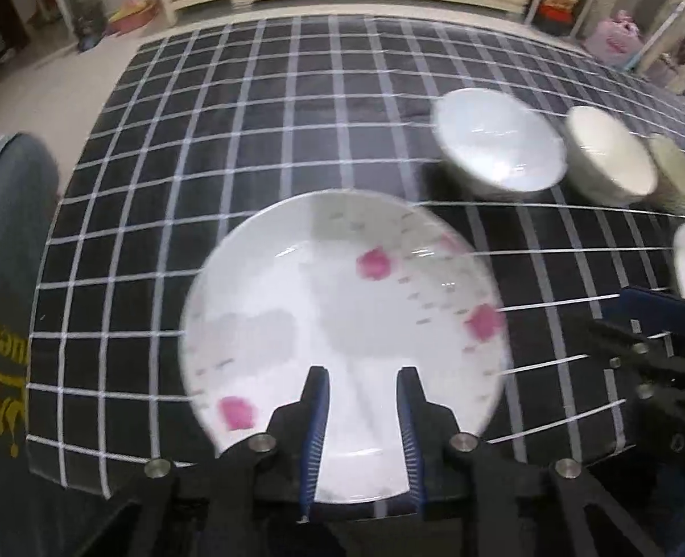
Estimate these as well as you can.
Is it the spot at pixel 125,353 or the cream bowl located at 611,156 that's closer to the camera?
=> spot at pixel 125,353
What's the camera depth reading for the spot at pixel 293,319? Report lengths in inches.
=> 8.8
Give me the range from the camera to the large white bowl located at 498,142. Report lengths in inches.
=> 11.0
